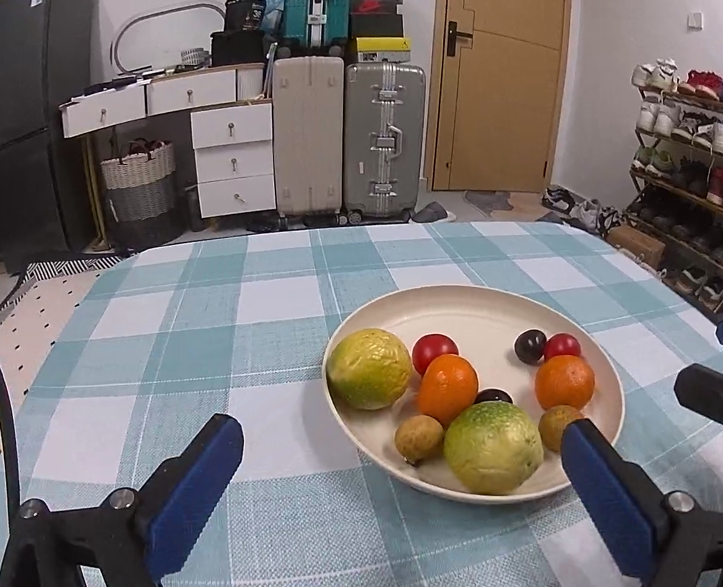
Which is farther from the spot the photo was taken from, pixel x=382, y=503 or pixel x=110, y=351?

Pixel x=110, y=351

Is the camera more than 65 cm away from the teal-and-white checked cloth at x=300, y=317? Yes or no?

No

Depth estimate for pixel x=445, y=84, please.

About 211.9 cm

In the actual world, pixel x=720, y=224 is how far from the teal-and-white checked cloth at x=300, y=317?

About 216.9 cm

